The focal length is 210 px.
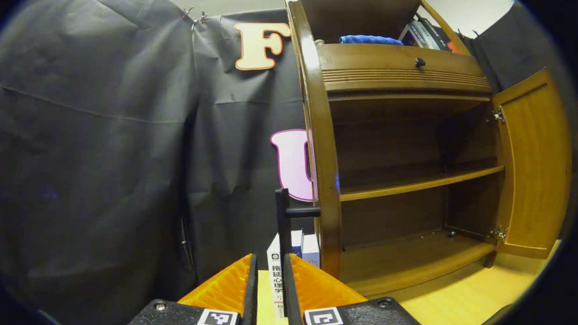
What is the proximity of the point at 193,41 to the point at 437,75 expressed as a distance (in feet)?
2.971

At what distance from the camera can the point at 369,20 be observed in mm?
630

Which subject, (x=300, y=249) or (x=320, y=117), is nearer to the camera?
(x=320, y=117)

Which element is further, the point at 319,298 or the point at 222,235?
the point at 222,235

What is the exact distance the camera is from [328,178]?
0.448 feet

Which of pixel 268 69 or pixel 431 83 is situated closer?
pixel 431 83

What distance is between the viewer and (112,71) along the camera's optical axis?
328 mm

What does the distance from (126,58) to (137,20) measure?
19.9 cm

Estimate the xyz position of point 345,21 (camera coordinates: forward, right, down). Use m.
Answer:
(0.658, 0.252, -0.646)

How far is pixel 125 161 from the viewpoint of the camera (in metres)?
0.359

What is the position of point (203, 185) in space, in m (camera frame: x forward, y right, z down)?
(0.578, -0.249, 0.078)

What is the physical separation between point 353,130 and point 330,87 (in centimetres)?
32.2

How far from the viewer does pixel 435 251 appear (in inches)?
19.20

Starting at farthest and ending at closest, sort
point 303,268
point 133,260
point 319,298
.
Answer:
point 133,260 → point 303,268 → point 319,298

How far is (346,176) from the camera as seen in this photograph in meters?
0.658

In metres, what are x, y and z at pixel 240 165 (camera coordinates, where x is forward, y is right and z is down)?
(0.686, -0.160, 0.013)

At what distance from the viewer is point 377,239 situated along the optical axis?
0.659m

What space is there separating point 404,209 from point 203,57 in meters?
1.010

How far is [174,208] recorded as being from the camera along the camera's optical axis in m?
0.482

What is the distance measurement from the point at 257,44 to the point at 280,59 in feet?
0.431

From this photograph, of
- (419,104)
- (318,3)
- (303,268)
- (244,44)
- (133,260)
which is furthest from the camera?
(244,44)

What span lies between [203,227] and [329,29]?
972 mm

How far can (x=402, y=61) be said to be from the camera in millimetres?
362
